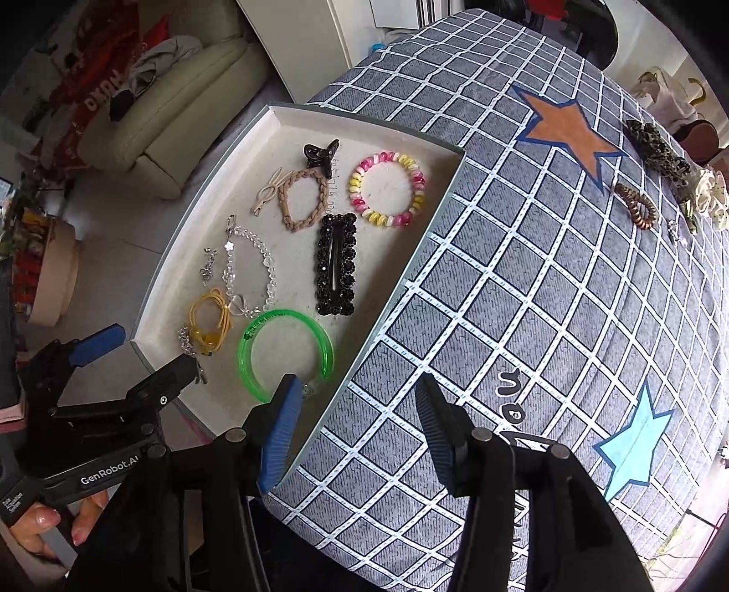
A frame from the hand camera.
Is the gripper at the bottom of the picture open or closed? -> It is open, with a gap between its two fingers.
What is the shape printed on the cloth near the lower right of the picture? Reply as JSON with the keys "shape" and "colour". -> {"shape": "star", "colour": "light blue"}
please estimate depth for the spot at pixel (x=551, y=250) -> 19 cm
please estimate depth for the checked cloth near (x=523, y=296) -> 19 cm
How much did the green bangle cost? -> The photo can't show what the green bangle cost.
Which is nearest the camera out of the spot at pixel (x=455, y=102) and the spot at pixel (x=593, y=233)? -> the spot at pixel (x=593, y=233)
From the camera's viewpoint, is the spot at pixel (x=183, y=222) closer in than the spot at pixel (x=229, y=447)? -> no
